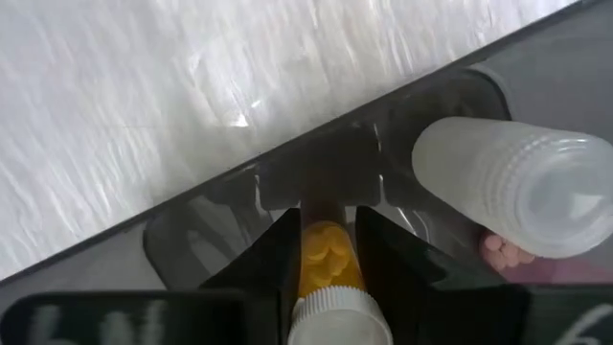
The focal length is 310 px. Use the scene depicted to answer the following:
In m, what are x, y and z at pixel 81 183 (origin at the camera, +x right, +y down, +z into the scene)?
(-0.099, 0.005, 0.138)

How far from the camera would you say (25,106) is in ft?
0.432

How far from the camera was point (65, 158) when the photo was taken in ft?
0.446

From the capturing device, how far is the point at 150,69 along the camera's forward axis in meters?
0.127

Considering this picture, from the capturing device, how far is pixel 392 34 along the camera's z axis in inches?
4.76

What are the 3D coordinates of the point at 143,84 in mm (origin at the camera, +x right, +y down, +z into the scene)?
(-66, -36, 128)

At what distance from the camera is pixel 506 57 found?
0.121 metres

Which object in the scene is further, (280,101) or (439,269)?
(280,101)

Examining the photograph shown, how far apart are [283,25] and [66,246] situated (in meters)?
0.141

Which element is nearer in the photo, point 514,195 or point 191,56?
point 514,195

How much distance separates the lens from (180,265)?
0.144 m

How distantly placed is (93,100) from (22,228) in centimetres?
7.2

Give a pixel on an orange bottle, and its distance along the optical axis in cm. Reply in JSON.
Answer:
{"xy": [327, 258], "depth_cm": 8.7}

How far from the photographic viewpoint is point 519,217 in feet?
0.222

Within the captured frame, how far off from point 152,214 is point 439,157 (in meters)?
0.120

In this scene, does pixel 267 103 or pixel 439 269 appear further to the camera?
pixel 267 103

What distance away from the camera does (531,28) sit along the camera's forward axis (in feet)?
0.390

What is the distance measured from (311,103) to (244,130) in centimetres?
3.0
